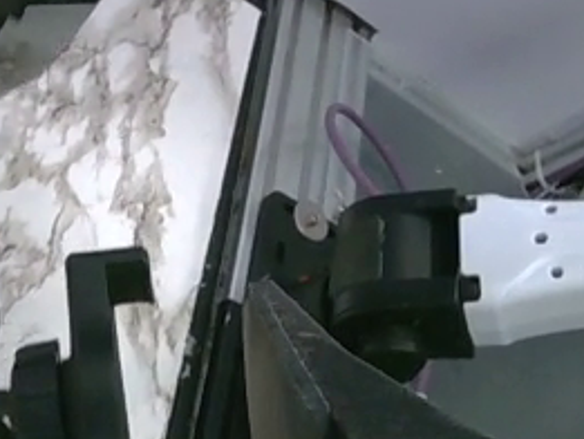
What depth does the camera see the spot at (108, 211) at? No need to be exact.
0.50 meters
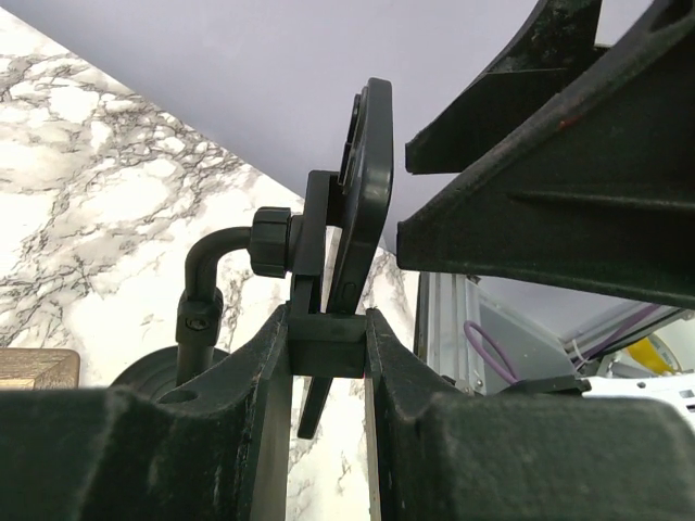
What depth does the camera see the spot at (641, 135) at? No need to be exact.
0.09 meters
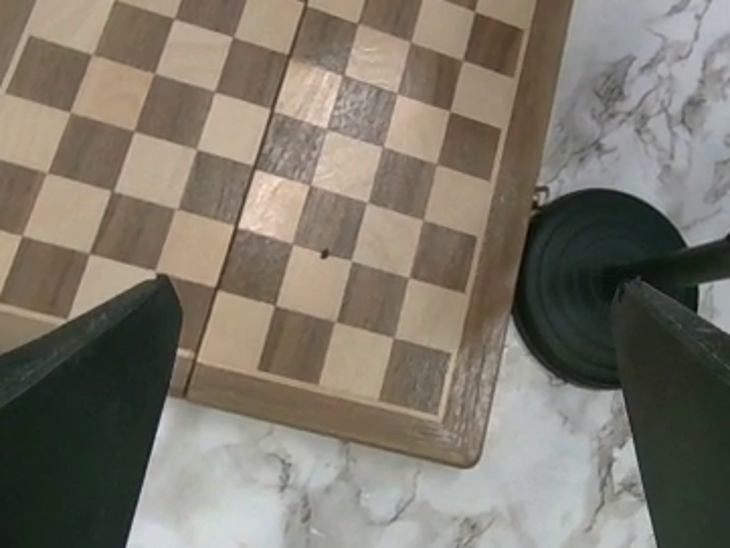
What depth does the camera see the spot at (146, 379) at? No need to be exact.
0.14 meters
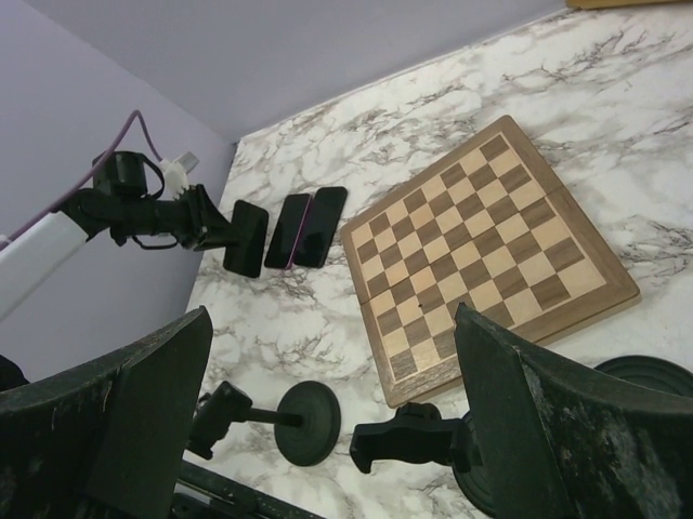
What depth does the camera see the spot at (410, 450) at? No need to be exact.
0.27 meters
